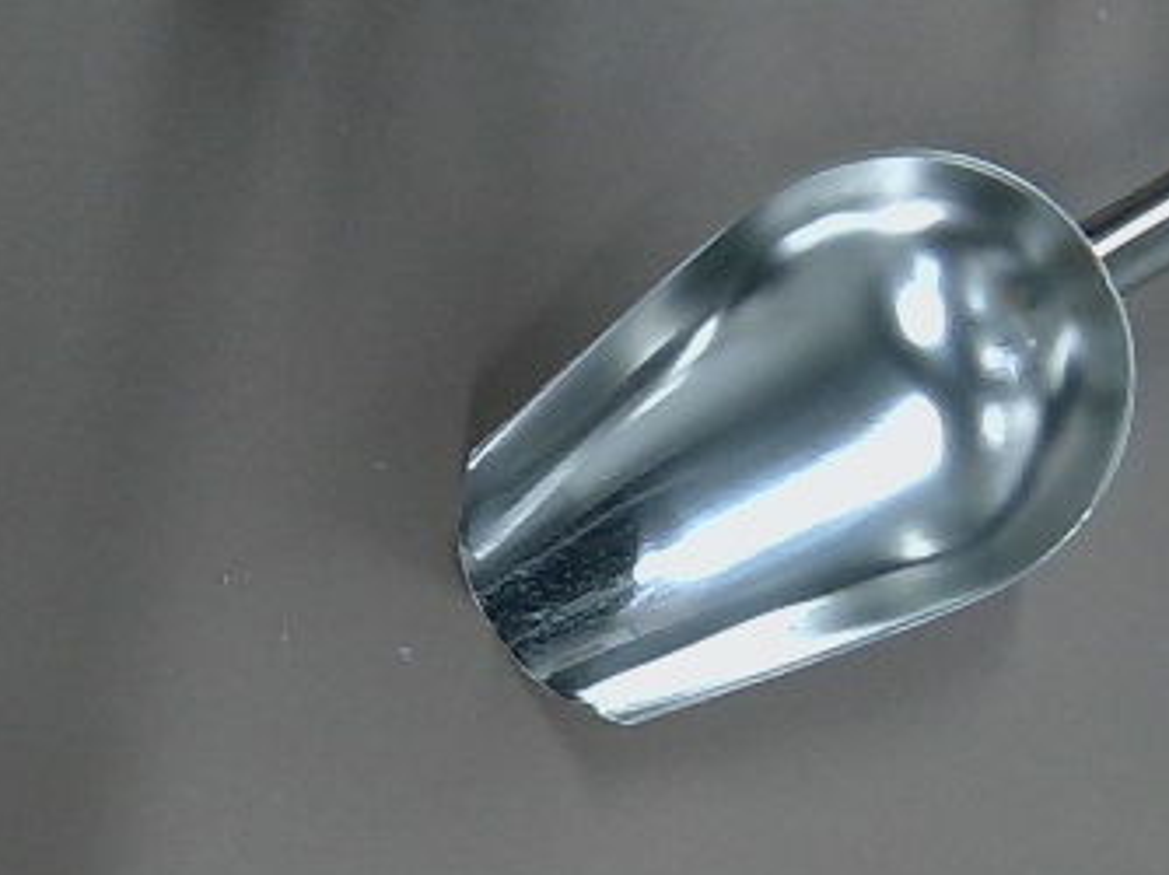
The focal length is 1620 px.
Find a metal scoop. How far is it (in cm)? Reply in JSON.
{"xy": [813, 484], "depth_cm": 35.6}
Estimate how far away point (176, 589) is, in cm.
37.0
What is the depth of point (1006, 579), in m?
0.352
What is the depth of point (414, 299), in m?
0.376
